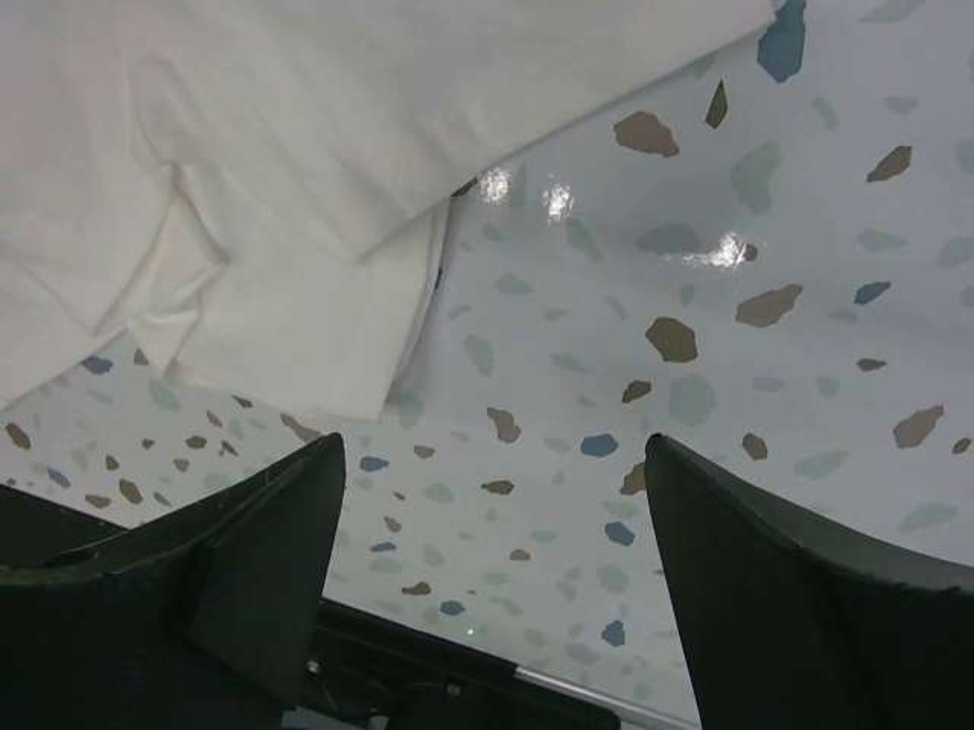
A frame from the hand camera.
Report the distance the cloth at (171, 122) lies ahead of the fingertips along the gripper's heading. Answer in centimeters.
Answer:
11.4
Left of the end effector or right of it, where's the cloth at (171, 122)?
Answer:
left
